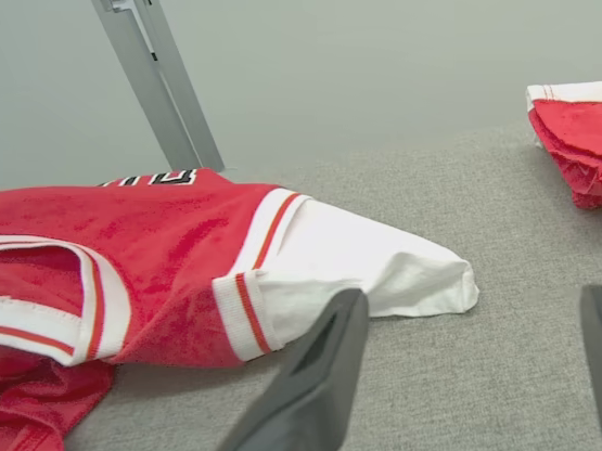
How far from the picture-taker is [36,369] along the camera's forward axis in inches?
10.68

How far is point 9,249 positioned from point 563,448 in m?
0.261

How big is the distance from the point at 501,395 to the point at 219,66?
2.219 ft

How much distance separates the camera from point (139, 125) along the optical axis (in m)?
0.843

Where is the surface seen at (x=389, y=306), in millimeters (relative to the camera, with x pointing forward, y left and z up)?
(254, -41, -38)

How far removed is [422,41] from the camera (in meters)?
0.738

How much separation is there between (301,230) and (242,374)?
2.97 inches

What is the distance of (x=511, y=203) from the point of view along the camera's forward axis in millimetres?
317

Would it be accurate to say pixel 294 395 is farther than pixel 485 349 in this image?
No

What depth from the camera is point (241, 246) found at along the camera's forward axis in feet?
0.893

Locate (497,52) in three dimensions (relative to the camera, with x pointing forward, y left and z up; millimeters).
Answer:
(732, -272, 248)

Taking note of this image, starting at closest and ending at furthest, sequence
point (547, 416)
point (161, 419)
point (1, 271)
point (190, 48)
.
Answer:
point (547, 416) < point (161, 419) < point (1, 271) < point (190, 48)

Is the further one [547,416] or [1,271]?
[1,271]

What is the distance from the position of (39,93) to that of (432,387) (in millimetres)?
767

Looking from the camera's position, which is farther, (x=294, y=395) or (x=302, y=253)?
(x=302, y=253)

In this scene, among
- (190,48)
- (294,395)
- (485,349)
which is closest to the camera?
(294,395)

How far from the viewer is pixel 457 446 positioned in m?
0.191

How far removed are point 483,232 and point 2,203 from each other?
0.254 meters

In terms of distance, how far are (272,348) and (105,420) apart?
78 mm

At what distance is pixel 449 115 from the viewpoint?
0.784m

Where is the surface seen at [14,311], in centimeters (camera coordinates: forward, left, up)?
(26.1, 11.7, -3.7)

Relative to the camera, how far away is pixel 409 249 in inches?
9.66

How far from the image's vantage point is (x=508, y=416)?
19.3 centimetres
